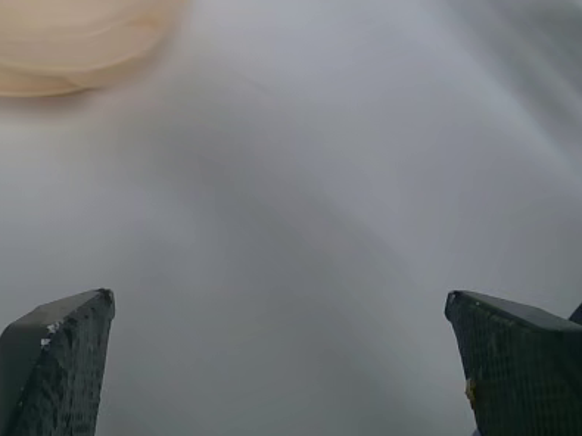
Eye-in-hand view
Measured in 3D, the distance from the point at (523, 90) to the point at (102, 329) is 22.6cm.
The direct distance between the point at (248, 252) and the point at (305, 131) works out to 5.5cm.
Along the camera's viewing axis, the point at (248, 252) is 16.8cm out.
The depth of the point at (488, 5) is 29.1cm.
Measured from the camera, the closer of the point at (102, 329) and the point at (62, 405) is the point at (62, 405).
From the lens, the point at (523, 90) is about 26.6cm away.
